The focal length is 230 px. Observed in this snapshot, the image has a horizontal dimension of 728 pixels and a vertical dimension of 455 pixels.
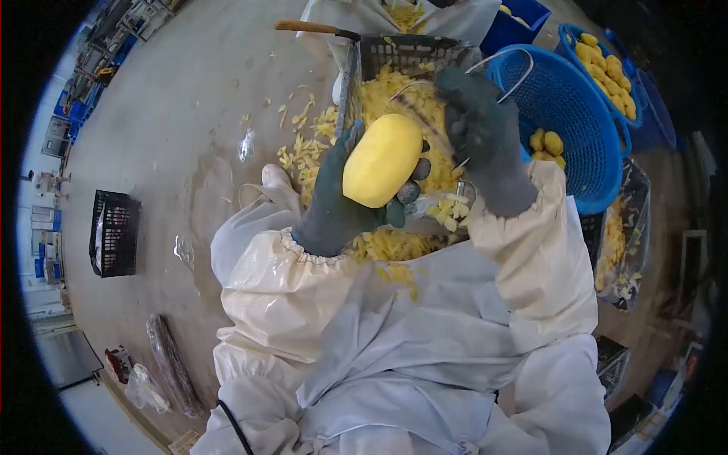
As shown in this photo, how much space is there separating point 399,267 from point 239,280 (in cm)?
40.9

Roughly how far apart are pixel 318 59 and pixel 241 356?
1.024m

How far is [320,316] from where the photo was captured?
0.269 meters

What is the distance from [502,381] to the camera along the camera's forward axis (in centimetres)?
30.8

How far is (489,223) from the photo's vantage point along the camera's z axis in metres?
0.223

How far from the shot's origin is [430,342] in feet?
1.111

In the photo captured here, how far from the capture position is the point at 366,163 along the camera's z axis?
0.677ft

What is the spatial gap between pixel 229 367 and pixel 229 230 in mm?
197

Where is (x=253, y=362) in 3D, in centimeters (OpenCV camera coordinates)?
(-13.9, 15.8, 21.8)

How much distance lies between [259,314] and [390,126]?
0.803ft

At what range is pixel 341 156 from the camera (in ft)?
0.736

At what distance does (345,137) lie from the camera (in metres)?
0.220

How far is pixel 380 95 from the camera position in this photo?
617mm

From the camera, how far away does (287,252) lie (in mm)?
235

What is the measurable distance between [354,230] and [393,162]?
0.088m

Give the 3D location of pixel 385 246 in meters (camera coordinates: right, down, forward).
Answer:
(0.045, 0.050, 0.703)

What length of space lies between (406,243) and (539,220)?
53.9 cm

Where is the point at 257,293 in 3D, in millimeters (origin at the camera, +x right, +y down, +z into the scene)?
(-127, 71, 233)
